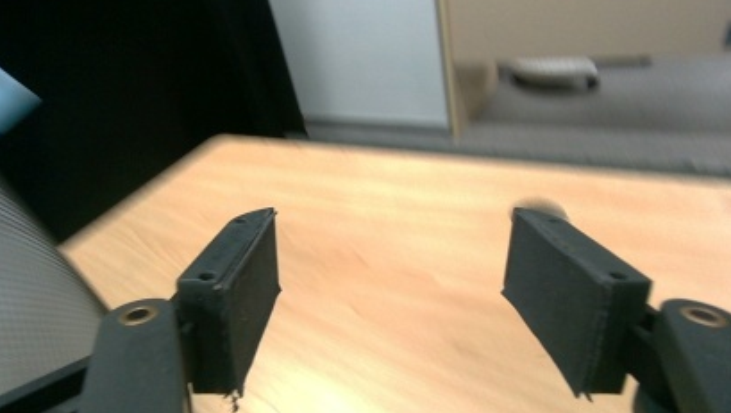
<question>Which is closer: the surface at column 88, row 72, the surface at column 290, row 206?</question>
<answer>the surface at column 290, row 206</answer>
<question>Which is closer: the surface at column 451, row 16, the surface at column 363, row 224?</question>
<answer>the surface at column 363, row 224</answer>
<question>Which is closer: the surface at column 433, row 227, the surface at column 383, row 15?</question>
<answer>the surface at column 433, row 227</answer>
<question>What's the camera depth reading for the surface at column 422, row 290 (cm)?</question>
<answer>roughly 33.5 cm</answer>
